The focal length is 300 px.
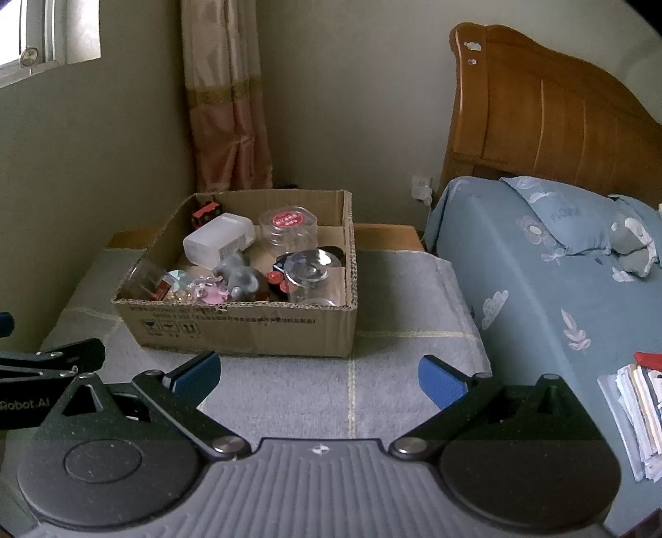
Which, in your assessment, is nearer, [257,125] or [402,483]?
[402,483]

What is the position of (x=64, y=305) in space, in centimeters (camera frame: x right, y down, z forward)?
(-44.0, 3.5, 39.2)

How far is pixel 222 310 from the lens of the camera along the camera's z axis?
25.8cm

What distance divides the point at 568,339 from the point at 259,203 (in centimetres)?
61.8

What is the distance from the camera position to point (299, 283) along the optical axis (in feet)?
1.037

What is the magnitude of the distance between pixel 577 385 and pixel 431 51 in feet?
3.746

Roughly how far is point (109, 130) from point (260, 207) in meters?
0.396

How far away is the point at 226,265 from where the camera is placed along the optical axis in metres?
0.318

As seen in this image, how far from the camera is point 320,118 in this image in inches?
41.96

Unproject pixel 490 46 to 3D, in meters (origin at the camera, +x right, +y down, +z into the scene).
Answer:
(0.601, -0.850, 0.730)

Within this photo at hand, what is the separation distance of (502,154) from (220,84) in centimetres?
96.9

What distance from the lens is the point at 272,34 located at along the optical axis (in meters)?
0.836

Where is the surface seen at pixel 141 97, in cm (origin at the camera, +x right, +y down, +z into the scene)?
(-43.4, -45.0, 54.9)

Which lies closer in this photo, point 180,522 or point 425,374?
point 180,522

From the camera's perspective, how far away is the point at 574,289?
1.826ft

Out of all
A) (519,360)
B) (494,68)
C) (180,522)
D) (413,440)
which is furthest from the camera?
(494,68)

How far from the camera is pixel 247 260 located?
0.328 metres

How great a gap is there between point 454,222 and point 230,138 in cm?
77.0

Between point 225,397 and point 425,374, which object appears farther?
point 225,397

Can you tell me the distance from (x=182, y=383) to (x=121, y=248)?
46.7 centimetres

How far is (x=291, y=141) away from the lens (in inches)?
44.43

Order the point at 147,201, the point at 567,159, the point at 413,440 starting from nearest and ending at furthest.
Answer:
the point at 413,440 < the point at 147,201 < the point at 567,159

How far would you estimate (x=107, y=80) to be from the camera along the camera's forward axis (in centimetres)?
40.9
